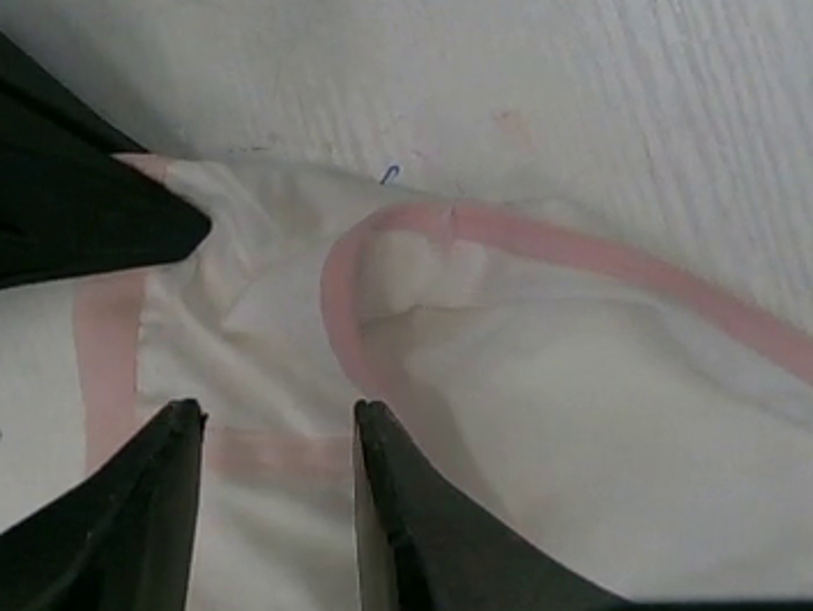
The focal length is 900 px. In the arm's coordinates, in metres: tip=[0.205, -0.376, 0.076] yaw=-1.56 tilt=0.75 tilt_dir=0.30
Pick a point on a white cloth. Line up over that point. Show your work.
White cloth: at (270, 351)
Spot straight below the gripper: (363, 337)
Offset right in the picture ≈ -0.023 m
Offset up in the picture ≈ -0.005 m
Picture right, in the arm's axes = (cos(yaw), sin(yaw)) = (cos(-1.56), sin(-1.56)) = (0.011, -1.000)
Picture up, in the arm's axes = (-sin(yaw), cos(yaw)) = (1.000, 0.011)
Move = offset right × picture right + offset up × picture up = -0.023 × (0.011, -1.000) + (-0.005) × (1.000, 0.011) = (-0.005, 0.023) m
New position = tip + move = (0.205, -0.376) + (-0.005, 0.023) = (0.200, -0.353) m
Length of the move = √((-0.005)² + 0.023²) = 0.024 m
Lined up before the move (within 0.02 m)? 0.024 ≥ 0.02, so no
